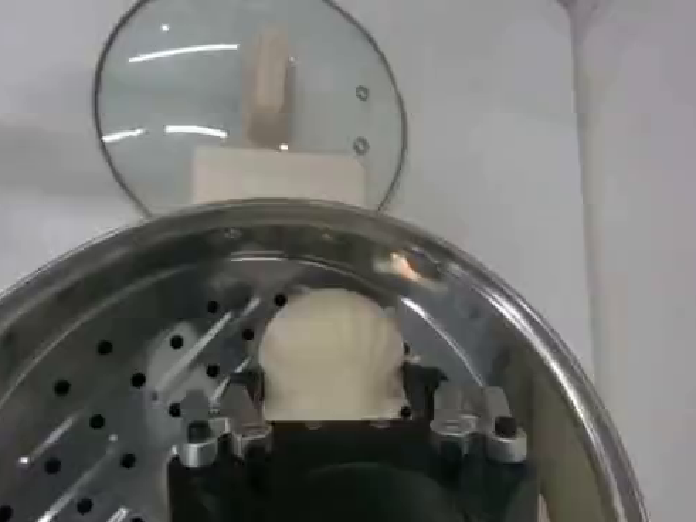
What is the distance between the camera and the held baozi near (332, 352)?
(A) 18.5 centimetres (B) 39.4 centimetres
A
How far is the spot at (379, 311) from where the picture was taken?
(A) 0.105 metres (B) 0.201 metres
B
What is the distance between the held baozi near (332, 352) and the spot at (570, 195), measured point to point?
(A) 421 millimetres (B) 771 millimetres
A
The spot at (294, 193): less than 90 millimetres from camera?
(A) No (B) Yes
A
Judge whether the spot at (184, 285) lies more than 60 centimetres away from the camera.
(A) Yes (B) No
B
